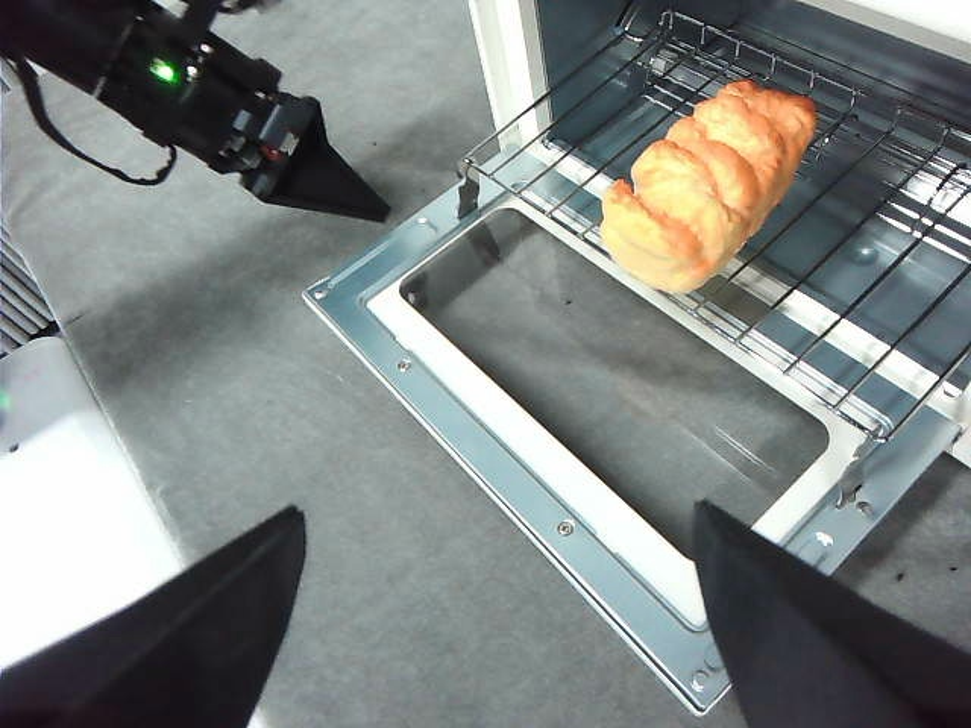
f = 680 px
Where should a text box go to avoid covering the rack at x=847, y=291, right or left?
left
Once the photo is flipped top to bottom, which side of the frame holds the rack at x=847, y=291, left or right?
right
